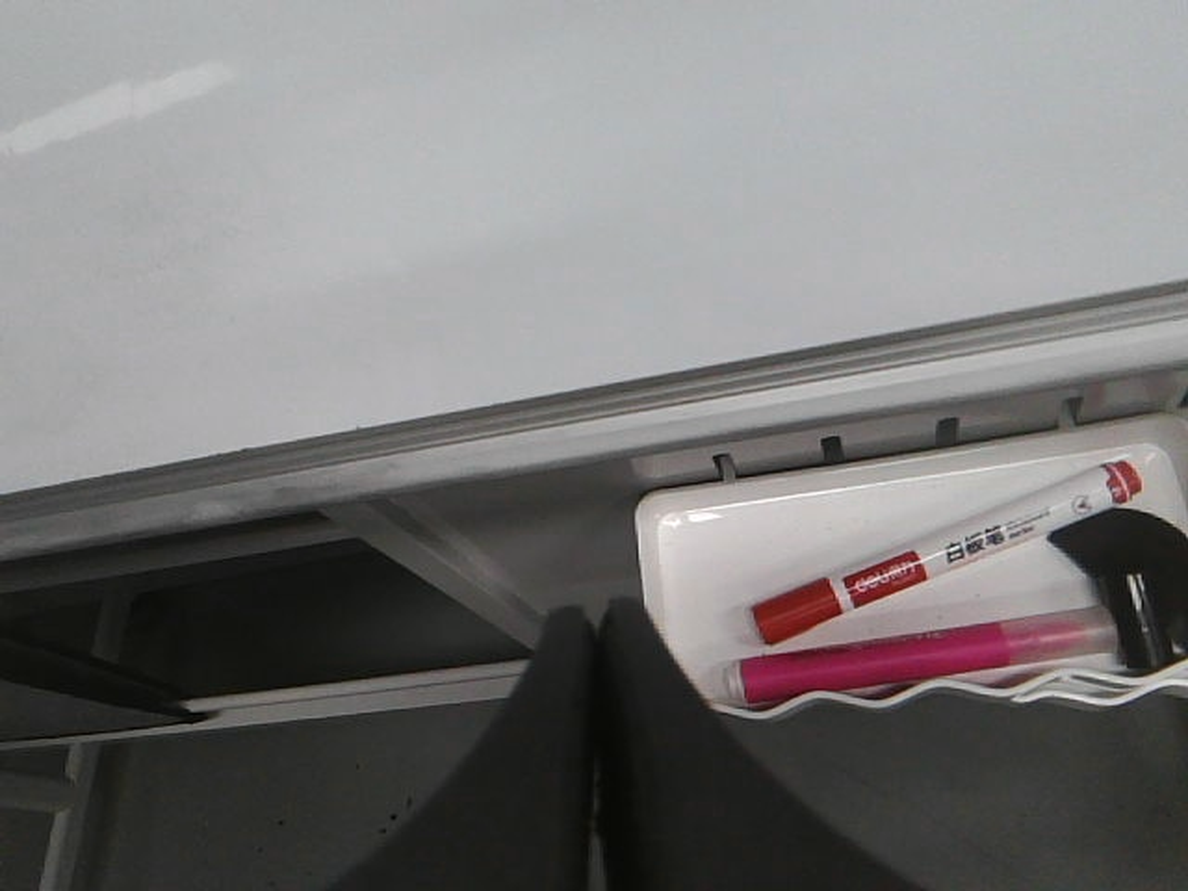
A curtain drawn across the picture starting from the right side would cover which first, the rail at pixel column 559, row 427 or the pink marker at pixel column 919, row 658?

the pink marker

Suppose the rail at pixel column 559, row 427 is moved to where the red-capped marker at pixel column 947, row 554 now sits. Which way does it go in the image, right or left?

right

Facing the same way as the lens, would the pink marker at pixel column 919, row 658 be off to your right or left?

right

Suppose a sound pulse were emitted from the camera. Which would it hit later, the rail at pixel column 559, row 427 or the red-capped marker at pixel column 947, row 554?

the red-capped marker

